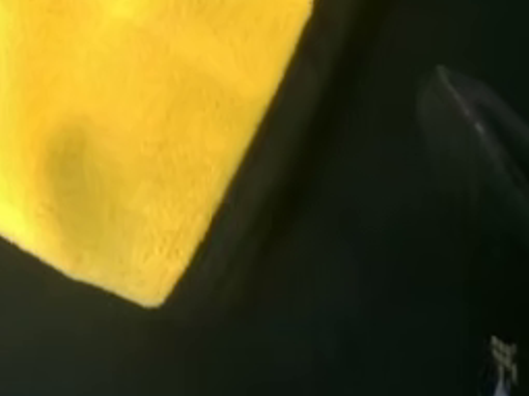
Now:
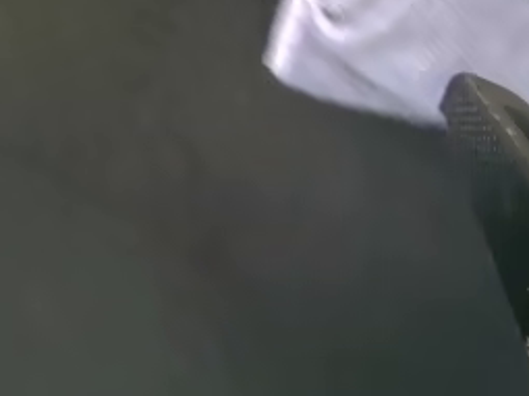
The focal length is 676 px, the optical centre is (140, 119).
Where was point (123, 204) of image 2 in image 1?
out of view
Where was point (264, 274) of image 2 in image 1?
out of view
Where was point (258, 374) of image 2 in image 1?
out of view
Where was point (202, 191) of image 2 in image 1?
out of view
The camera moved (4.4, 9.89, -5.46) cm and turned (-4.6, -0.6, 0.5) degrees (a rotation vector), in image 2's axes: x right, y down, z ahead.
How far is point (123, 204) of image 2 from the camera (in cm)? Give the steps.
Same point in image 1: out of view, so can't triangulate
Depth ≈ 26.5 cm
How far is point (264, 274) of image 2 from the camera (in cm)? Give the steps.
Same point in image 1: out of view, so can't triangulate
Depth ≈ 26.0 cm
